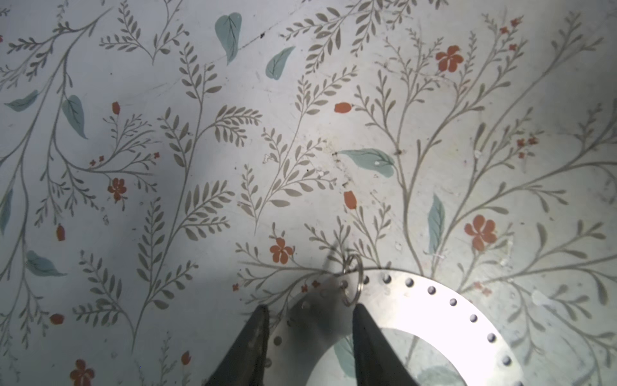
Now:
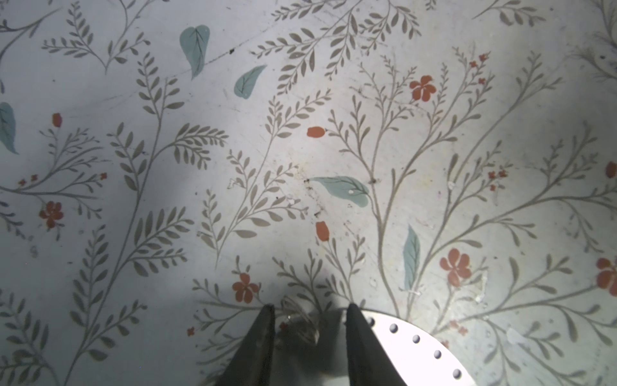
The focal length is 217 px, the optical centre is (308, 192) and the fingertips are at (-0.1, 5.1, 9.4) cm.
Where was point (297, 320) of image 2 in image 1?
[328, 279]
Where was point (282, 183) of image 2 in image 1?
[312, 156]
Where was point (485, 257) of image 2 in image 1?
[511, 223]
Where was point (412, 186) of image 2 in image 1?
[437, 156]
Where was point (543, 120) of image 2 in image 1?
[580, 84]
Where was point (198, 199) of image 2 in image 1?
[237, 173]
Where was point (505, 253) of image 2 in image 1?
[532, 219]
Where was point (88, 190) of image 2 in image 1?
[145, 168]
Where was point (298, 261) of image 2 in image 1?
[328, 227]
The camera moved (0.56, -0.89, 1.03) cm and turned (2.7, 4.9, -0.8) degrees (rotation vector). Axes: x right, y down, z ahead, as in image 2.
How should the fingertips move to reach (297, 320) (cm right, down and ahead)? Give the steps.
In image 1: (328, 279)
Lens distortion: small
With the camera's turn undone = (328, 279) rotated by (-2.7, -4.9, 0.8) degrees = (308, 291)
Parallax in y = 291 − 320 = -29 px
Pixels from centre = 291 − 192 = 99 px
Depth = (focal length × move down − pixels from centre × move ahead) / parallax = (217 × (-0.89) − 99 × 1.03) / (-29) = (-193.13 − 101.97) / (-29) = -295.1 / (-29) = 10.2 cm
Right of the camera ≈ -0.5 cm
Down from the camera ≈ 5.6 cm
From the fingertips = (right, down, depth) − fingertips = (-0.5, 5.6, 10.2) − (-0.1, 5.1, 9.4) = (-0.4, 0.5, 0.8) cm
Between the fingers? yes
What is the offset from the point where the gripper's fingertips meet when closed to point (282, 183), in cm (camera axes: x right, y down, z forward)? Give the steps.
In image 1: (312, 156)
Lens distortion: small, but non-square pixels can throw off triangulation
Depth ≈ 11.6 cm
Right of the camera = (x − centre x) × depth / focal length = (282 − 308) × 11.6 / 217 = -1.4 cm
Down from the camera = (y − centre y) × depth / focal length = (183 − 192) × 11.6 / 217 = -0.5 cm
From the fingertips = (right, down, depth) − fingertips = (-1.4, -0.5, 11.6) − (-0.1, 5.1, 9.4) = (-1.3, -5.6, 2.2) cm
Between the fingers? no
